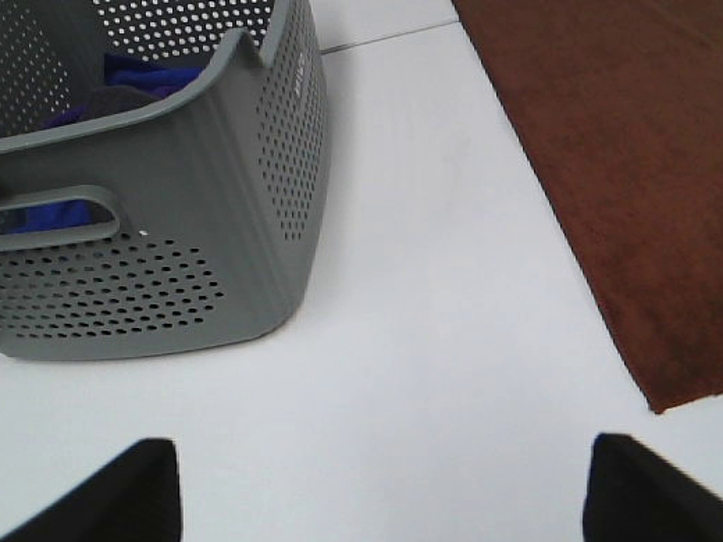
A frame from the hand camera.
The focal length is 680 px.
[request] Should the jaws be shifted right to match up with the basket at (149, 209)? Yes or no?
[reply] no
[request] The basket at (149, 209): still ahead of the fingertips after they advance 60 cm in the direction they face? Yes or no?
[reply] no
